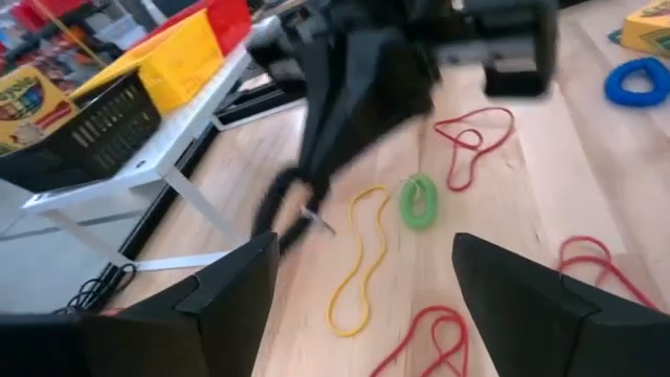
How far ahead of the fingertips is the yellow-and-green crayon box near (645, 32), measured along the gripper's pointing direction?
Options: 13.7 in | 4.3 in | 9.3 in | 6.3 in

9.3 in

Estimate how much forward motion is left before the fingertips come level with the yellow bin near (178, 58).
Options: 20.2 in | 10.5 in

10.5 in

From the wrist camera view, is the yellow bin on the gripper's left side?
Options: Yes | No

Yes

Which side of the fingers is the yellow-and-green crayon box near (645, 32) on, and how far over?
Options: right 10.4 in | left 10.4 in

right 10.4 in

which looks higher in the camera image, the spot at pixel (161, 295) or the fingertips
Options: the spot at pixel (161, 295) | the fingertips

the fingertips

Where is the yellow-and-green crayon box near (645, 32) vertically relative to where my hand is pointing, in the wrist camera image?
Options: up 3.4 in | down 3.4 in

up 3.4 in

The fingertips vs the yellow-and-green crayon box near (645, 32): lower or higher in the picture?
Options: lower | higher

lower

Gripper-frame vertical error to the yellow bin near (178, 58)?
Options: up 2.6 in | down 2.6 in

up 2.6 in

